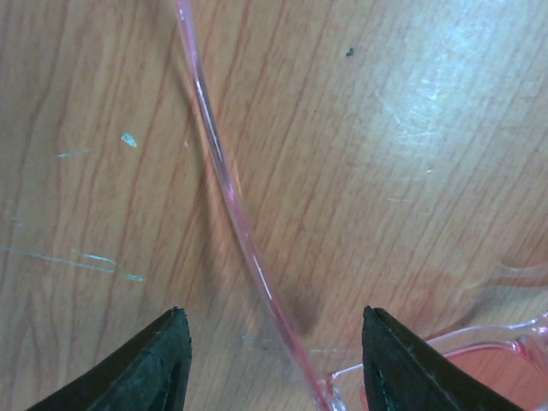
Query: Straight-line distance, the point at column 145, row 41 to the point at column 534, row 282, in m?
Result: Roughly 0.148 m
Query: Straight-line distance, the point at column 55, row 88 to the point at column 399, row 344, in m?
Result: Roughly 0.100 m
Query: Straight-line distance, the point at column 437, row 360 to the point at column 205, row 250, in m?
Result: Roughly 0.065 m
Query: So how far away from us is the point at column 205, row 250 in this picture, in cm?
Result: Roughly 9.9 cm
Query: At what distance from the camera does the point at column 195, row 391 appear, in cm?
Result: Roughly 11.5 cm
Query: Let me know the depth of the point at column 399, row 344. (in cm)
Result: Roughly 7.1 cm
